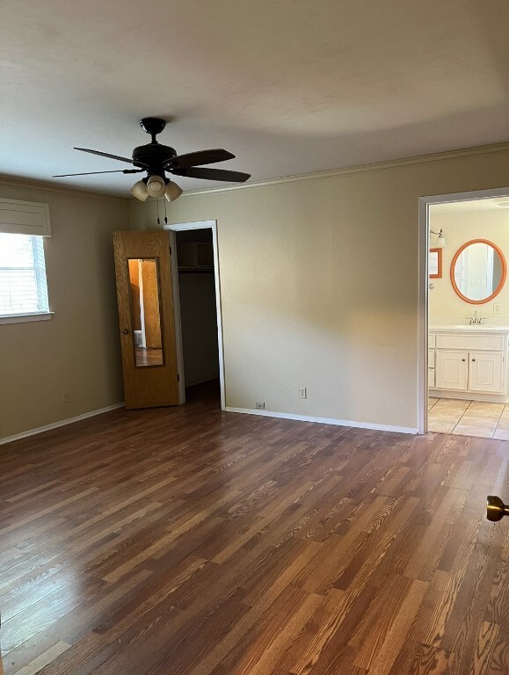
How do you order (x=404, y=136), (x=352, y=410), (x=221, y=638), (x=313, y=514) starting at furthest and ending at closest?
(x=352, y=410), (x=404, y=136), (x=313, y=514), (x=221, y=638)

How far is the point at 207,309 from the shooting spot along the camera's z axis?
751 cm

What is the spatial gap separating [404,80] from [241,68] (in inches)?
35.4

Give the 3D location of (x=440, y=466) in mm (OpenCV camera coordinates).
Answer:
(1453, 1004, 3869)

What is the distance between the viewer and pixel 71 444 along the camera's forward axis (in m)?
4.77

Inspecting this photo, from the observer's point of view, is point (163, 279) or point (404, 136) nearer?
point (404, 136)

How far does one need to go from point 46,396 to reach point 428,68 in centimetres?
457

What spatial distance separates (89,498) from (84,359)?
249 centimetres

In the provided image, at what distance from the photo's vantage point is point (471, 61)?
2.46 m

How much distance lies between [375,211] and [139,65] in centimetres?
287

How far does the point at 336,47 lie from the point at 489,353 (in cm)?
435

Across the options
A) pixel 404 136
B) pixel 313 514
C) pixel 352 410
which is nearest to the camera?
pixel 313 514

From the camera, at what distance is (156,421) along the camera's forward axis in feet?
17.8

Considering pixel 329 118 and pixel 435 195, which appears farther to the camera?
pixel 435 195

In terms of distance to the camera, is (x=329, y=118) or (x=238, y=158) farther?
(x=238, y=158)

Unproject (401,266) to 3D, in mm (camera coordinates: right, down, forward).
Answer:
(1363, -657, 4609)

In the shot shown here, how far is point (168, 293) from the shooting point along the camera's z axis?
5.88m

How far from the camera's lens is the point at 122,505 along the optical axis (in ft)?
11.1

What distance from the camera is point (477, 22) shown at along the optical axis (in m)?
2.08

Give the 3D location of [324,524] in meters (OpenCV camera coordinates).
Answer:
(0.43, 1.14, 3.02)

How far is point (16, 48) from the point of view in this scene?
217 cm

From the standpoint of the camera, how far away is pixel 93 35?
207 cm

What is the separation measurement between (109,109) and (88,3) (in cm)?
114
